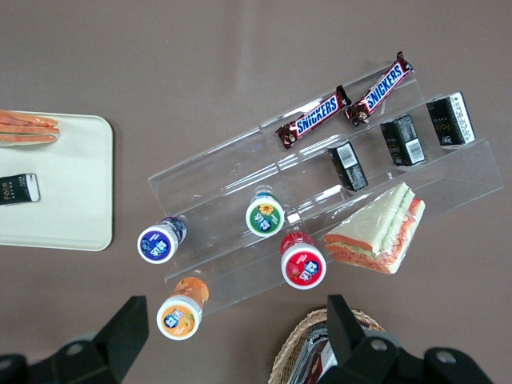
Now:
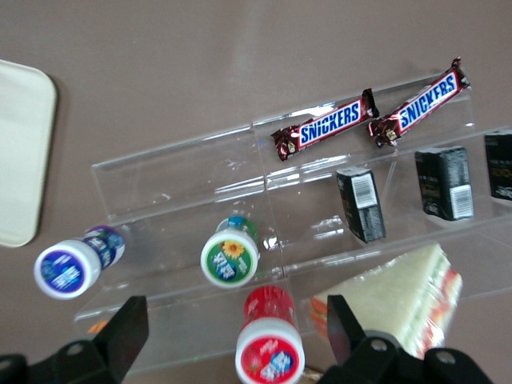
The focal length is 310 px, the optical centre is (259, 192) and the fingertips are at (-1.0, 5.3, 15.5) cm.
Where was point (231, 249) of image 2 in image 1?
[265, 209]
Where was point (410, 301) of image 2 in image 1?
[385, 215]
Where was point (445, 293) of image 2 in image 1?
[411, 211]
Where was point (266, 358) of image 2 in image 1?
[301, 267]
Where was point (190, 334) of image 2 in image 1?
[246, 277]
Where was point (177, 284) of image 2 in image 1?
[229, 246]
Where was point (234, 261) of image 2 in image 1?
[268, 217]
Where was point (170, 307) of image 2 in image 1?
[229, 260]
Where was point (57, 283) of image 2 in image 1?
[152, 254]
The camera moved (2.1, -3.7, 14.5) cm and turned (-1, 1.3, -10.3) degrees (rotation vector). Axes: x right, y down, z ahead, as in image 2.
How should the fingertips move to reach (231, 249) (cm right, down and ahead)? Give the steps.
Same point in image 1: (265, 209)
Lens distortion: small
Corrected for the turn = (265, 209) rotated by (1, -1.3, 10.3) degrees = (255, 204)
Disparity in y = 204 - 249 = -45 px
Pixels from centre = 204 - 192 = 12 px
Depth = (focal length · move down - pixels from centre · move ahead) / disparity = (310 · (-3.7) - 12 · 14.5) / (-45) = (-1147 - 174) / (-45) = -1321 / (-45) = 29.4 cm
Right of the camera = (x - centre x) · depth / focal length = (231 - 259) · 29.4 / 310 = -2.7 cm
Down from the camera = (y - centre y) · depth / focal length = (249 - 192) · 29.4 / 310 = 5.4 cm
From the fingertips = (right, down, depth) - fingertips = (-2.7, 5.4, 29.4) - (-1.0, 5.3, 15.5) = (-1.7, 0.1, 13.9) cm
Between the fingers? no
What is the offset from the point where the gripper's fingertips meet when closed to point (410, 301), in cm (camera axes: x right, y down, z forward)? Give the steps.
Same point in image 1: (385, 215)
Lens distortion: small
Corrected for the turn = (385, 215) rotated by (1, -1.3, 10.3) degrees = (371, 231)
Disparity in y = 231 - 301 = -70 px
Pixels from centre = 231 - 192 = 39 px
Depth = (focal length · move down - pixels from centre · move ahead) / disparity = (310 · (-3.7) - 39 · 14.5) / (-70) = (-1147 - 565.5) / (-70) = -1712.5 / (-70) = 24.5 cm
Right of the camera = (x - centre x) · depth / focal length = (410 - 259) · 24.5 / 310 = 11.9 cm
Down from the camera = (y - centre y) · depth / focal length = (301 - 192) · 24.5 / 310 = 8.6 cm
From the fingertips = (right, down, depth) - fingertips = (11.9, 8.6, 24.5) - (-1.0, 5.3, 15.5) = (12.9, 3.3, 9.0) cm
Between the fingers? no
